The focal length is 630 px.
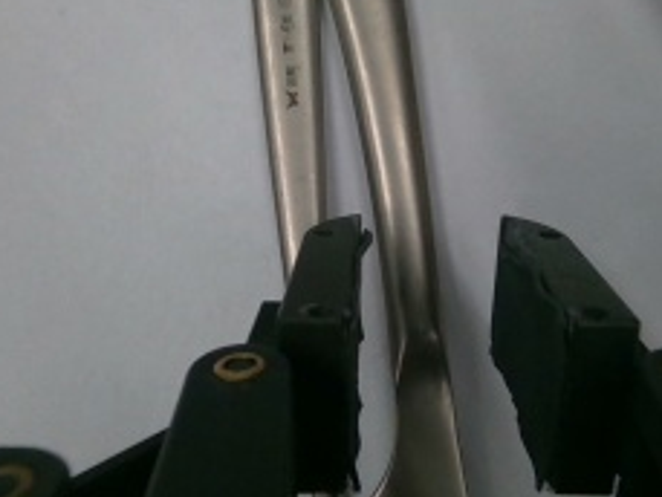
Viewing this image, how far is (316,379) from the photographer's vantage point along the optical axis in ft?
0.24

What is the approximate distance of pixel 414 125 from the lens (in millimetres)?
121

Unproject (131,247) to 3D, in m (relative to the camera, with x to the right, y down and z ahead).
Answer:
(-0.039, 0.000, 0.126)

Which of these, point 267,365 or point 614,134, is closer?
point 267,365

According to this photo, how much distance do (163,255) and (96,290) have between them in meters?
0.01

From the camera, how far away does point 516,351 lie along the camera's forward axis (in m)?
0.09

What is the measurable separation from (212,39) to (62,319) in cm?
6.3

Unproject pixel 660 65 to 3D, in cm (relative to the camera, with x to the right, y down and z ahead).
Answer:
(6.6, -3.7, 12.1)

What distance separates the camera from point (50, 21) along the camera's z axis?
127 millimetres

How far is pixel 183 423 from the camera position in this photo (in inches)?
2.45

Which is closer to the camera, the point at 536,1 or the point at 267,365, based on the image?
the point at 267,365

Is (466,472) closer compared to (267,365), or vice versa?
(267,365)

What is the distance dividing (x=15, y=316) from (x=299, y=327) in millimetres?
80

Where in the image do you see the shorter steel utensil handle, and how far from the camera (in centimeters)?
(290,59), 12.2 centimeters

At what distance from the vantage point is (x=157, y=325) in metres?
0.13

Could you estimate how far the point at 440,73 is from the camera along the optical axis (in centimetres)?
12.3

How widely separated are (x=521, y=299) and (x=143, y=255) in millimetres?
76

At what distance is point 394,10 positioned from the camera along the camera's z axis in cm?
12.0
